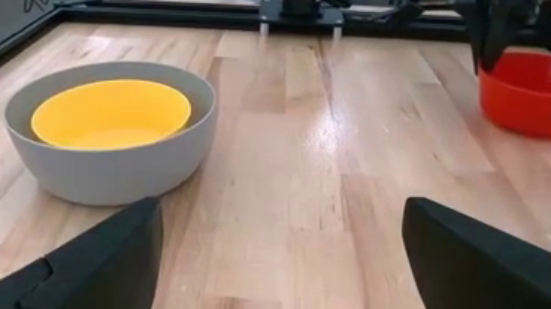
How far would I have to move to get from the yellow bowl near (112, 112) to the spot at (339, 69) in a straight line? Measure in inches. A rough figure will do. Tell me briefly. Answer: ~12 in
Can you measure the spot at (141, 70) to the grey bowl near (112, 172)? Measure in inches. A rough figure will do. Tell me briefly. Answer: About 5 in.
In this picture, how far from the camera is the spot at (202, 15)? Measure in inches. A rough figure will do. Tell me briefly. Answer: Around 28 in.
Please tell me the depth of the grey bowl near (112, 172) as seen from the camera. Measure in inches. A rough figure will do. Tell me briefly. Answer: Maybe 12 in.
Could you estimate how far the yellow bowl near (112, 112) is from the camera? Measure in inches. A rough figure will do. Tell me briefly. Answer: It's about 16 in away.
Estimate the camera's range to the spot at (211, 211). Measure in inches. A rough figure will do. Tell me briefly. Answer: The camera is 14 in from the spot at (211, 211).
Is the separation between the spot at (93, 167) and the camera under 20 in? Answer: Yes.
